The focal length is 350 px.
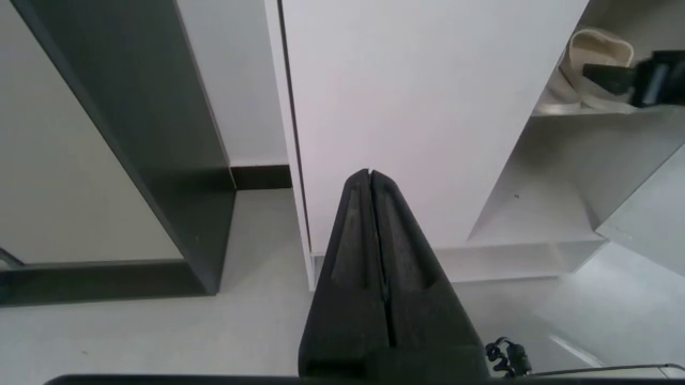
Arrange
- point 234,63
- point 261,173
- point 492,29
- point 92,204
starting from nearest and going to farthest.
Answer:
point 492,29, point 92,204, point 234,63, point 261,173

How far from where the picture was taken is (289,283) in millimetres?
660

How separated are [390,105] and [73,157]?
1.106 ft

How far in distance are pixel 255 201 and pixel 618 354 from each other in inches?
29.01

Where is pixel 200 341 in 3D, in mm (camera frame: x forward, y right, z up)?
(591, -240, -245)

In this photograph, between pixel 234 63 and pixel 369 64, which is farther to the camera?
pixel 234 63

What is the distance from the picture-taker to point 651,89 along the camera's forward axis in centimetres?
33.9

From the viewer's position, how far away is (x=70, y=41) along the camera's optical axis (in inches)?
11.67

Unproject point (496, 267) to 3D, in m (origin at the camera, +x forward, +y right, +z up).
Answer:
(0.640, 0.282, -0.129)

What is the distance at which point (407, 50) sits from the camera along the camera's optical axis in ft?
0.99

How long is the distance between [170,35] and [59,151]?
23.1 cm

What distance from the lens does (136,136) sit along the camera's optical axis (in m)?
0.40

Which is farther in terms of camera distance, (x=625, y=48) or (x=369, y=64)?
(x=625, y=48)

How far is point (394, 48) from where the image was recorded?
300 millimetres

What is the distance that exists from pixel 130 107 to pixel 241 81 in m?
0.26

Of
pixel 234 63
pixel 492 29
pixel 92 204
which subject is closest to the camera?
pixel 492 29

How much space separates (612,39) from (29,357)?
100.8 cm

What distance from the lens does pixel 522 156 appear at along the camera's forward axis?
0.67m

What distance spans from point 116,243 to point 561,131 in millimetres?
768

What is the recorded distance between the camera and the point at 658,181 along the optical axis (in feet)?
1.50

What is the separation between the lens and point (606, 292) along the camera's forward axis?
0.65 meters

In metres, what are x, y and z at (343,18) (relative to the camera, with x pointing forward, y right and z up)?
(0.278, 0.001, 0.143)

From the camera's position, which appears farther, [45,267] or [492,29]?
[45,267]
